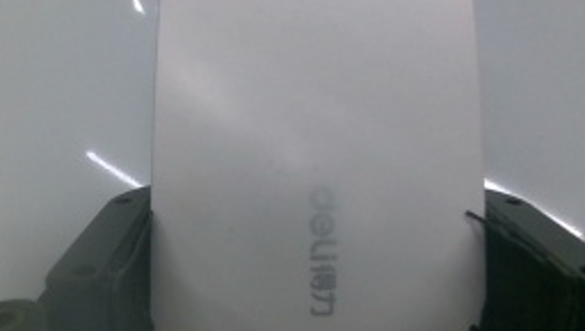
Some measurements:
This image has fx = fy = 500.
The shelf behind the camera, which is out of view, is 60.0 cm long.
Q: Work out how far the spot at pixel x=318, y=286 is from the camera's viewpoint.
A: 8.5 cm
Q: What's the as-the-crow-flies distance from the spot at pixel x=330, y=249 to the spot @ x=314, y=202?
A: 0.9 cm
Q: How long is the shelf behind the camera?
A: 60.0 cm
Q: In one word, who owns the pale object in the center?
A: Unknown
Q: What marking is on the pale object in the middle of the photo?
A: It has grey lettering that reads "deli" followed by the Chinese characters 得力.
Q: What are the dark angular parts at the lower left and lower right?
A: They look like the two fingers of the gripper.
